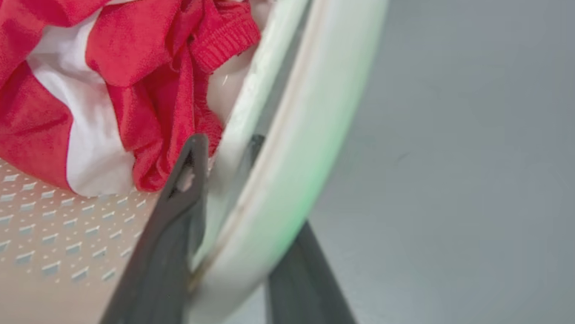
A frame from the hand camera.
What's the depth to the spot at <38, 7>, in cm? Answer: 14.5 cm.
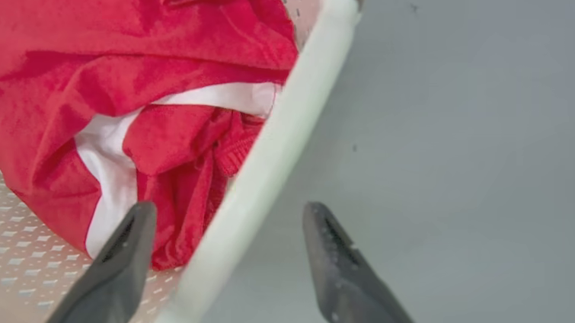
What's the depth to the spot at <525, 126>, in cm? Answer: 27.2 cm.
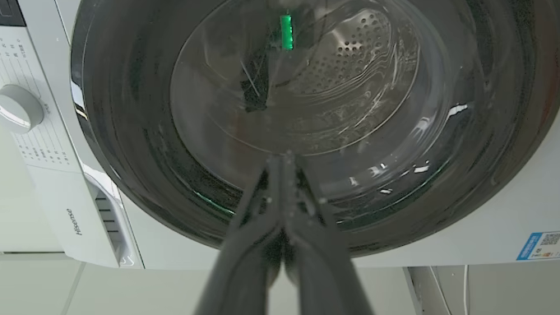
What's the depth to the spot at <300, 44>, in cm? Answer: 44.1 cm.
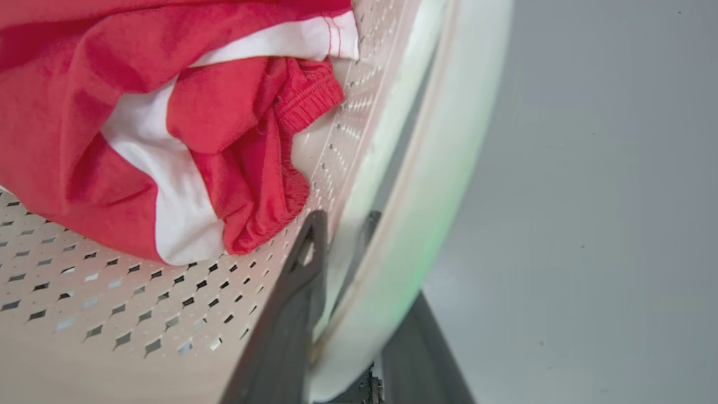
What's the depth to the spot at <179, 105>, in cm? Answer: 16.3 cm.
